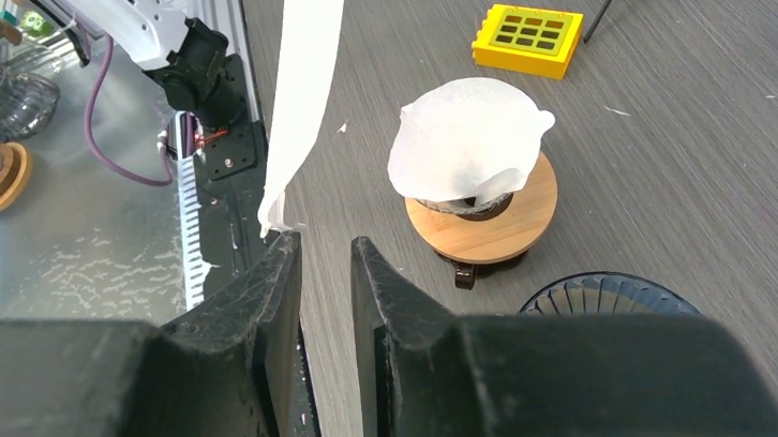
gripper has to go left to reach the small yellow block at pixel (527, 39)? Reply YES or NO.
NO
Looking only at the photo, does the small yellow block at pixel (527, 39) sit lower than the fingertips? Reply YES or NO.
NO
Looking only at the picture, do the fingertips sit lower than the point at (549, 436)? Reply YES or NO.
NO
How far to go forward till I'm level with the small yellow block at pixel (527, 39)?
about 36.0 cm
